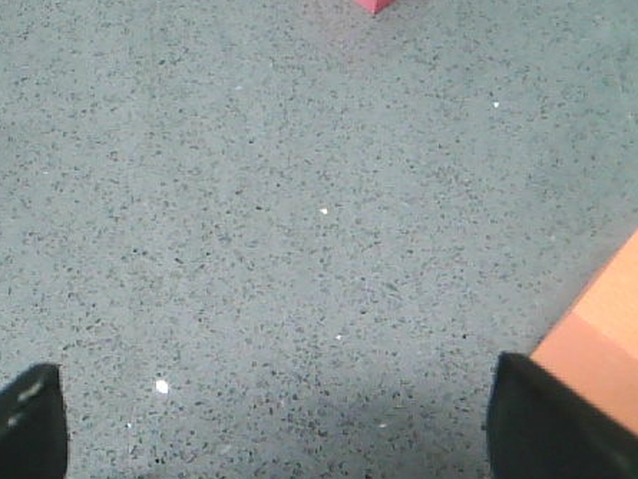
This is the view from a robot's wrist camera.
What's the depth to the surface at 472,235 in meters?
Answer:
0.364
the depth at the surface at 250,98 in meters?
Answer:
0.397
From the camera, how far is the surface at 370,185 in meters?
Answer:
0.374
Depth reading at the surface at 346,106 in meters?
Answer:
0.398
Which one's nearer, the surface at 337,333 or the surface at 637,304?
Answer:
surface at 637,304
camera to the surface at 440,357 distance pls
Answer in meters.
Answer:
0.332
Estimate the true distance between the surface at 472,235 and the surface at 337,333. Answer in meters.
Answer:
0.088
